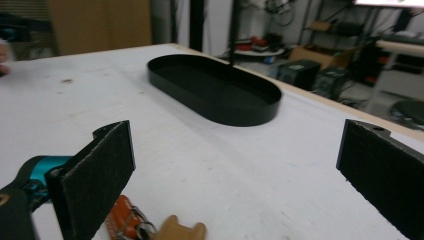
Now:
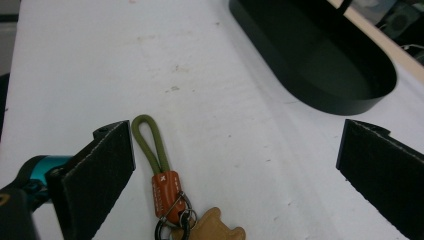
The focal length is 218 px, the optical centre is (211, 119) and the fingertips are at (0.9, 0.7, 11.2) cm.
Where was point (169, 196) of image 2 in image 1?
[122, 217]
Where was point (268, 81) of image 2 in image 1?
[193, 118]
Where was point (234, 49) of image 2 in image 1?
[160, 105]
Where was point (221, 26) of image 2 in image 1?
[145, 93]
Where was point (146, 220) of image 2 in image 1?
out of view
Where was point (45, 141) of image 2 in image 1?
out of view
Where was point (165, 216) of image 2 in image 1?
[122, 231]
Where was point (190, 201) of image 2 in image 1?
[145, 215]
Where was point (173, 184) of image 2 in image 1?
[124, 205]
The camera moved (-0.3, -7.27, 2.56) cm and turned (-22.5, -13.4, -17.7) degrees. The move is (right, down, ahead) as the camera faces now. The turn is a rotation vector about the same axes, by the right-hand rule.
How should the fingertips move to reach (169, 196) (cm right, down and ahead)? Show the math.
Same point in image 1: (122, 217)
Lens distortion: small
Without the rotation = (122, 217) rotated by (22.5, 13.4, 17.7) degrees = (171, 104)
Shift in y = 104 - 196 = -92 px
Pixels from centre = 104 - 119 = -15 px
Depth = (focal length * move down - pixels from centre * move ahead) / shift = (218 * (-7.27) - (-15) * 2.56) / (-92) = (-1584.86 - (-38.4)) / (-92) = -1546.46 / (-92) = 16.8 cm
Right of the camera = (x - centre x) * depth / focal length = (169 - 211) * 16.8 / 218 = -3.2 cm
Down from the camera = (y - centre y) * depth / focal length = (196 - 119) * 16.8 / 218 = 5.9 cm
Offset = (right, down, depth) - fingertips = (-3.2, 5.9, 16.8) - (0.9, 0.7, 11.2) = (-4.1, 5.2, 5.6) cm
Would closing now pinch that exact spot? no
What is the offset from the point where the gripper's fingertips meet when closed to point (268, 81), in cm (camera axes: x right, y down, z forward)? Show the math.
Same point in image 1: (193, 118)
Lens distortion: small
Without the rotation = (193, 118) rotated by (22.5, 13.4, 17.7) degrees = (260, 30)
Shift in y = 30 - 81 = -51 px
Pixels from centre = 30 - 119 = -89 px
Depth = (focal length * move down - pixels from centre * move ahead) / shift = (218 * (-7.27) - (-89) * 2.56) / (-51) = (-1584.86 - (-227.84)) / (-51) = -1357.02 / (-51) = 26.6 cm
Right of the camera = (x - centre x) * depth / focal length = (268 - 211) * 26.6 / 218 = 7.0 cm
Down from the camera = (y - centre y) * depth / focal length = (81 - 119) * 26.6 / 218 = -4.6 cm
Offset = (right, down, depth) - fingertips = (7.0, -4.6, 26.6) - (0.9, 0.7, 11.2) = (6.1, -5.3, 15.4) cm
Would closing now pinch that exact spot? no
